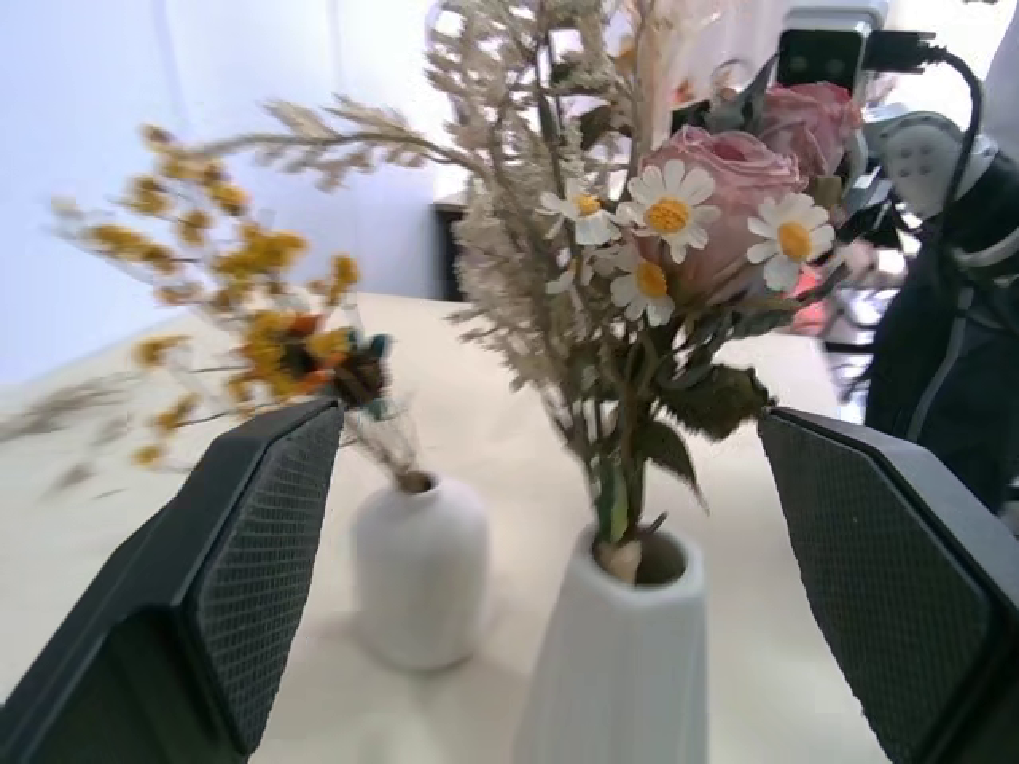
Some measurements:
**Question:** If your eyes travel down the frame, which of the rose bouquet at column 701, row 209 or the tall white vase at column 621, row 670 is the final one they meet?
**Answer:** the tall white vase

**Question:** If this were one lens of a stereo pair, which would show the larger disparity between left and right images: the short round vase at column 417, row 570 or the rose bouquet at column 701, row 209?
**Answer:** the rose bouquet

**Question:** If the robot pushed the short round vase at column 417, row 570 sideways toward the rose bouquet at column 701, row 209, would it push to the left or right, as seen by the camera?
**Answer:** right

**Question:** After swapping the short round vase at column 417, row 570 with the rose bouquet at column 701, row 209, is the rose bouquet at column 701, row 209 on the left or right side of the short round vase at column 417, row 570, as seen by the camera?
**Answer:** left

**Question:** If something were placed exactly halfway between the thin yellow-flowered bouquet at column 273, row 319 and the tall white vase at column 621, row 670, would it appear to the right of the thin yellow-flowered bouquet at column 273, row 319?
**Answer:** yes

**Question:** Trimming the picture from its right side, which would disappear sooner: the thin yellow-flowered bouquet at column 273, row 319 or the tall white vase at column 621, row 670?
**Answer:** the tall white vase

